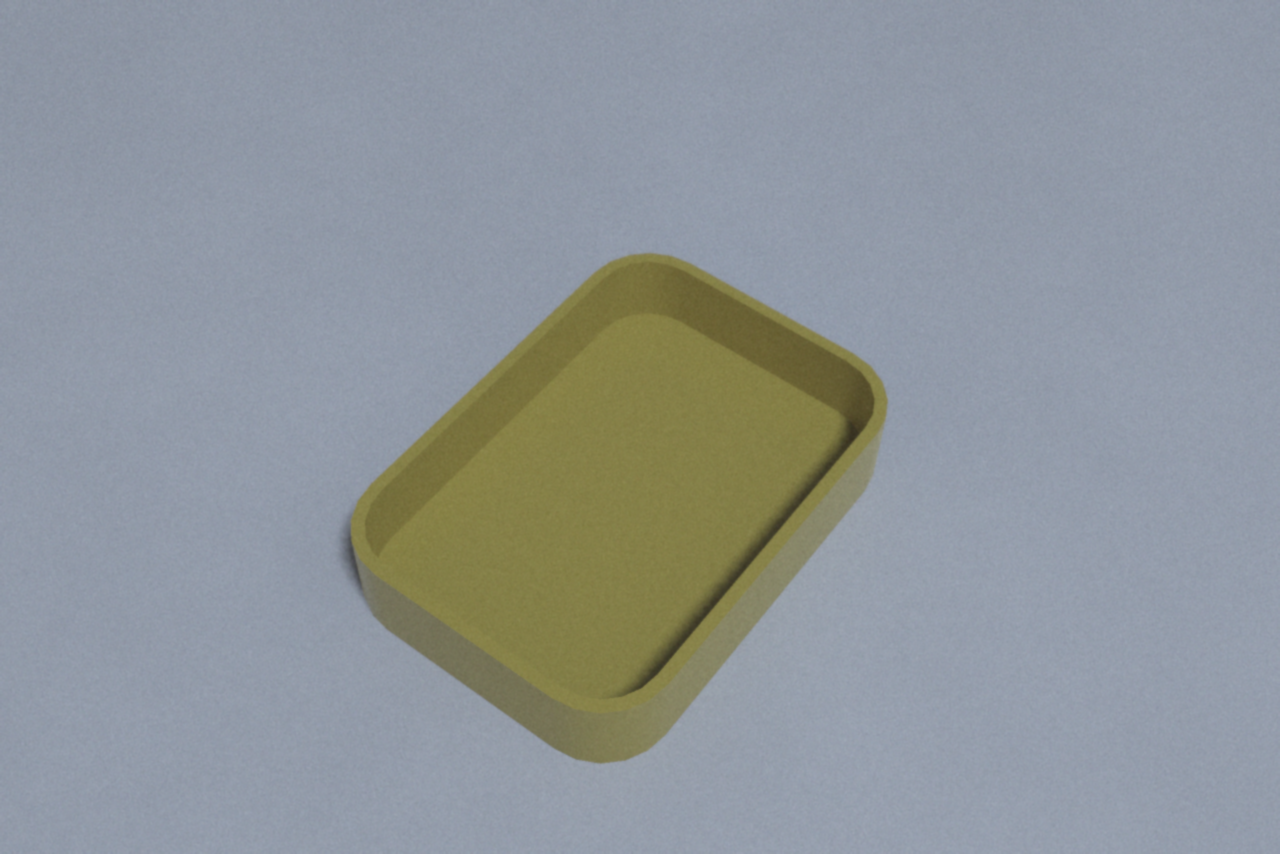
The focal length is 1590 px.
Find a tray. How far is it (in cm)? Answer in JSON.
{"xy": [619, 502], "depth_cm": 29.4}
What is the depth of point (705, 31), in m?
0.382
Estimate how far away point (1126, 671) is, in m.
0.278
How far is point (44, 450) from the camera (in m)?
0.303
